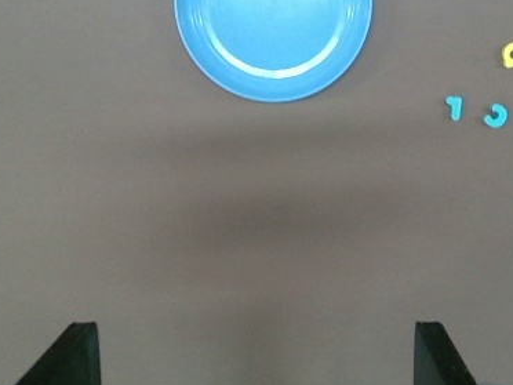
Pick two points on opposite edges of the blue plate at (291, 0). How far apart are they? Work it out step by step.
Physical size ≈ 19.6 cm
Endpoints: (175, 0), (371, 0)
Size in pixels = 371 - 175 = 196 px
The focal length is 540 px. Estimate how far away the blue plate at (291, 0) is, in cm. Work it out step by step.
Depth = focal length * physical size / size in pixels = 540 * 19.6 / 196 = 54.0 cm
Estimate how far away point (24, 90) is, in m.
0.58
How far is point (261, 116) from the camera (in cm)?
58.4
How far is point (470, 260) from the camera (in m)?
0.62
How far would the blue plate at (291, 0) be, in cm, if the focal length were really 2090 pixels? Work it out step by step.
Depth = focal length * physical size / size in pixels = 2090 * 19.6 / 196 = 209.0 cm
